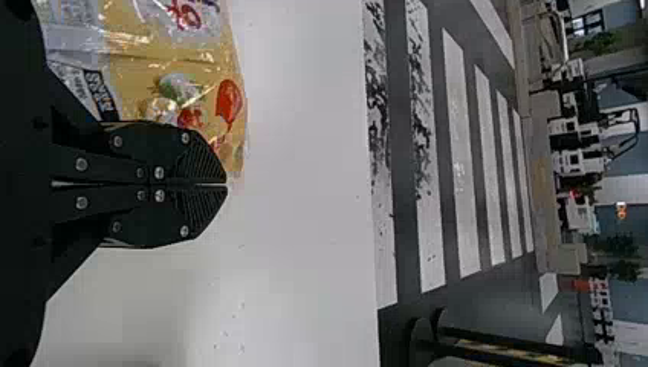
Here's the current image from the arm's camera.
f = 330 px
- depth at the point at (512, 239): 4.29 m
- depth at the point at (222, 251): 0.29 m
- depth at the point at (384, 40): 2.15 m
